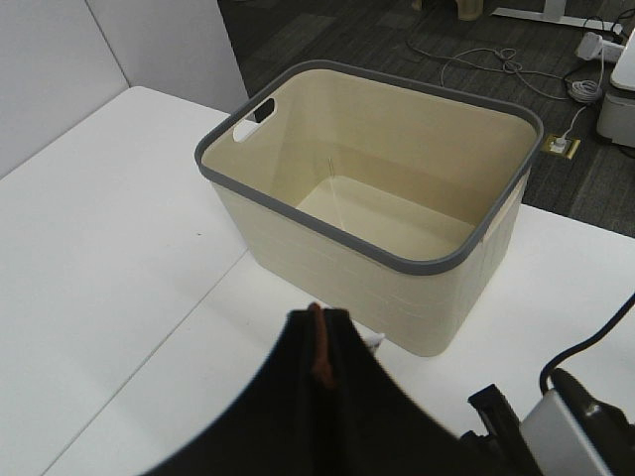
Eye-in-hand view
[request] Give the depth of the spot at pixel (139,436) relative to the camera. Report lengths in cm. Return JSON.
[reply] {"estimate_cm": 59.3}
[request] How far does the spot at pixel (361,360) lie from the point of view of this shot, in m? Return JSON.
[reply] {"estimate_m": 0.091}
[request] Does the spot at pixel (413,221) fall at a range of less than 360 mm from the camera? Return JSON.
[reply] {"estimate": false}
